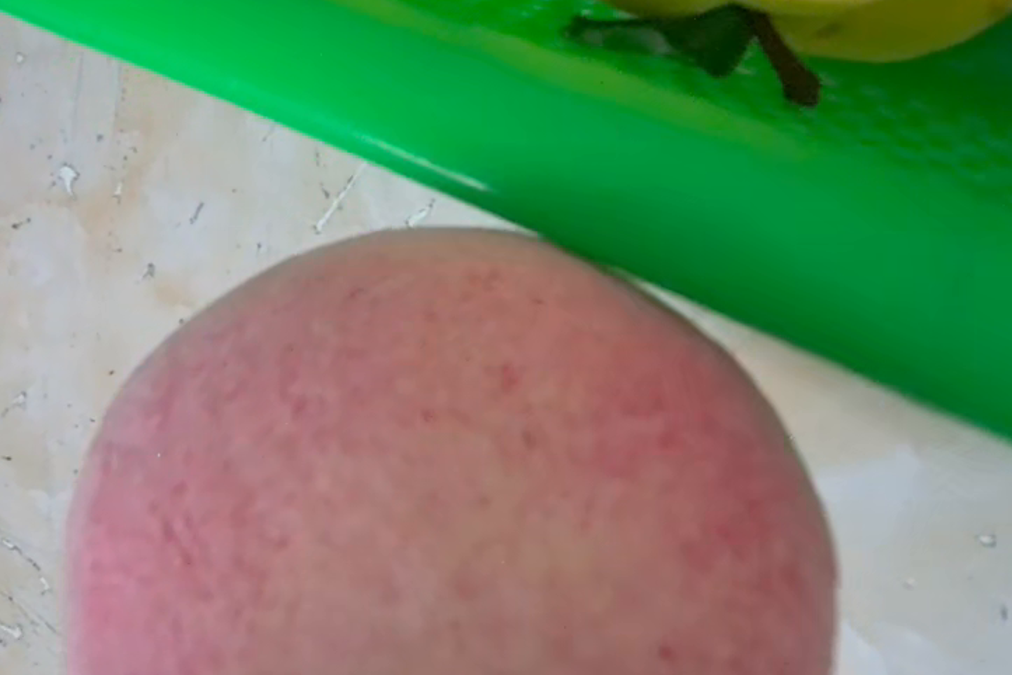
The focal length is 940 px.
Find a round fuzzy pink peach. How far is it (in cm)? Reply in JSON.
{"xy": [444, 587], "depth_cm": 6.8}
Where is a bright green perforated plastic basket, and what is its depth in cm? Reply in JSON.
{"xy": [983, 240], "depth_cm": 8.5}
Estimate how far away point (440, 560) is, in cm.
6.8
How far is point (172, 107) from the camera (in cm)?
24.2
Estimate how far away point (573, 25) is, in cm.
12.6
